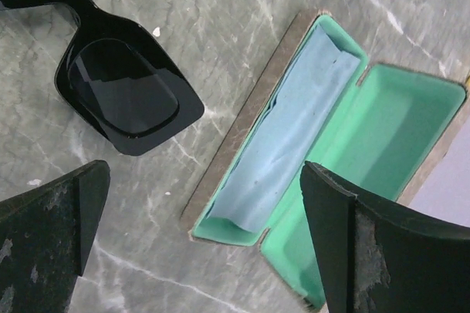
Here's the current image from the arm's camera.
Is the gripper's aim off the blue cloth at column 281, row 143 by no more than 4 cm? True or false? false
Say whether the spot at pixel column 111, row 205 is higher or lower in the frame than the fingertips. The spot at pixel column 111, row 205 is lower in the frame.
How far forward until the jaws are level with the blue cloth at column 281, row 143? 5.7 cm forward.
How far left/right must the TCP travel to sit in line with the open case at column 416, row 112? Approximately 12.4 cm right.
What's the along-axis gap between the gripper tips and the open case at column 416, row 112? I'd say 5.3 cm.
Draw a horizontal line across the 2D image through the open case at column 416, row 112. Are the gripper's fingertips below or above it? The gripper's fingertips appear below the open case at column 416, row 112 in the 2D image.
